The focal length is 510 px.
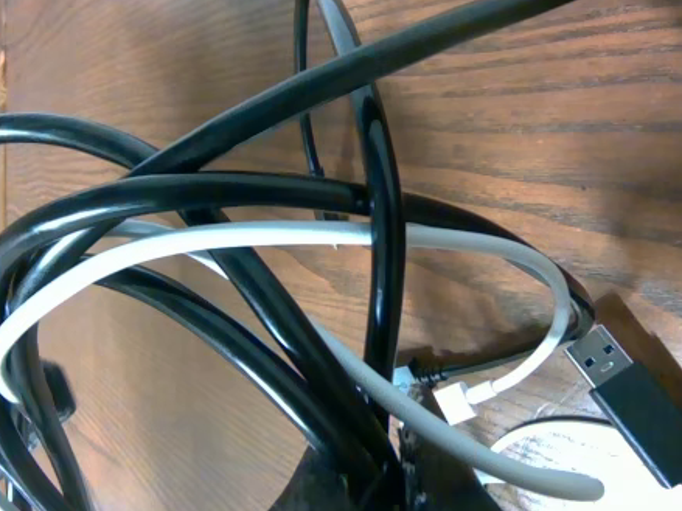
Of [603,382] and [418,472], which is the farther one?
[603,382]

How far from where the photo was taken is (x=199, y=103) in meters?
0.304

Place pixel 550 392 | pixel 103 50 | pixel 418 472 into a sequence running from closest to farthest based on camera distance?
pixel 418 472
pixel 550 392
pixel 103 50

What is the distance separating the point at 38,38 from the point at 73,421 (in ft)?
1.361

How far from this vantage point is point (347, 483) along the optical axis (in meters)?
0.067

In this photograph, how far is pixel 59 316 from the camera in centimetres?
53.1

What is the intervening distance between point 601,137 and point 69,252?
130mm

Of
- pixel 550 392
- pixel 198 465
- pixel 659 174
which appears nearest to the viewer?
pixel 659 174

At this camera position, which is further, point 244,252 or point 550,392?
point 550,392

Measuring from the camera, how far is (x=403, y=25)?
18.7 centimetres

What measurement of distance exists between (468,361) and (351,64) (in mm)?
118

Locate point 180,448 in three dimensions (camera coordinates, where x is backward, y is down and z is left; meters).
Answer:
(-0.331, 0.125, 0.103)

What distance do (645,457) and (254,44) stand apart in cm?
24.3

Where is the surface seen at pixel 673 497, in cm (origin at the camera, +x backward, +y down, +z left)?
(-12.2, 6.2, -8.5)

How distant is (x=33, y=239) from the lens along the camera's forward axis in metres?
0.084

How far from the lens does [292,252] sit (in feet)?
0.782

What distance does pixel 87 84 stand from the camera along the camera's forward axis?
0.452m

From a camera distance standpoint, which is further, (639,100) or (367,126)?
(639,100)

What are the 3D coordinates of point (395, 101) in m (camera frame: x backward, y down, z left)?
(-0.190, -0.058, -0.021)

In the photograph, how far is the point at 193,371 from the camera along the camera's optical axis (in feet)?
1.038

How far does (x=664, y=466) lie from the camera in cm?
11.6

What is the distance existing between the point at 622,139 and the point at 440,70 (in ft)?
0.224

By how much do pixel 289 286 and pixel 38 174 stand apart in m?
0.477
